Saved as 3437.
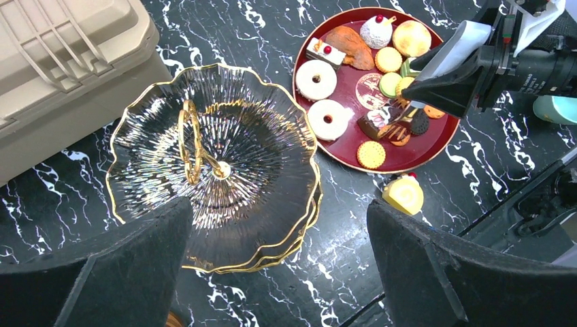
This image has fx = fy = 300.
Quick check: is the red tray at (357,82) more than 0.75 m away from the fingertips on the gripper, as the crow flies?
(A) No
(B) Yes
A
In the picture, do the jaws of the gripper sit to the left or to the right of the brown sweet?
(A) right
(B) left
B
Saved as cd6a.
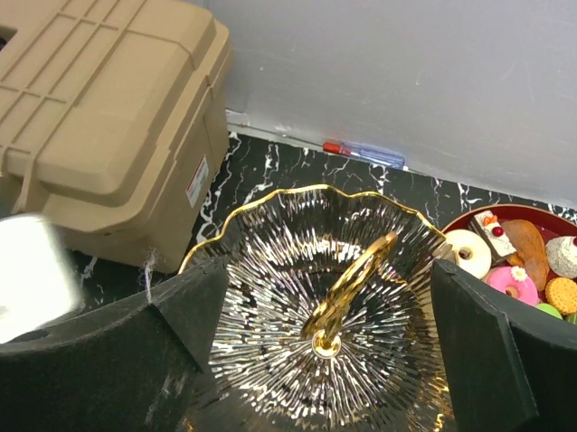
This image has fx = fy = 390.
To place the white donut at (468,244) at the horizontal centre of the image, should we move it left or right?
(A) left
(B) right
A
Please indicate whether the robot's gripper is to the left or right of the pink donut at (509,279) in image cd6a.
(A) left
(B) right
A
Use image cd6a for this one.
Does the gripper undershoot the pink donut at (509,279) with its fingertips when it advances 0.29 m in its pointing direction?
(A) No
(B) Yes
A
